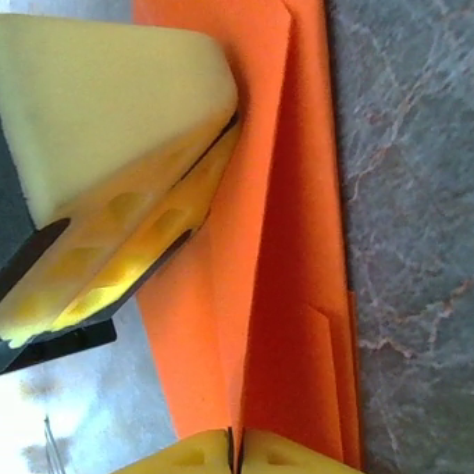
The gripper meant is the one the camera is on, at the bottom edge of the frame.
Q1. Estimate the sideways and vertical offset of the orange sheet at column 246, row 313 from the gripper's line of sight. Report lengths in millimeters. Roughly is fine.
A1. 0 mm right / 20 mm up.

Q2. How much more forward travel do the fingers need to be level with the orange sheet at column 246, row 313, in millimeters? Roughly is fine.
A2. 16 mm.

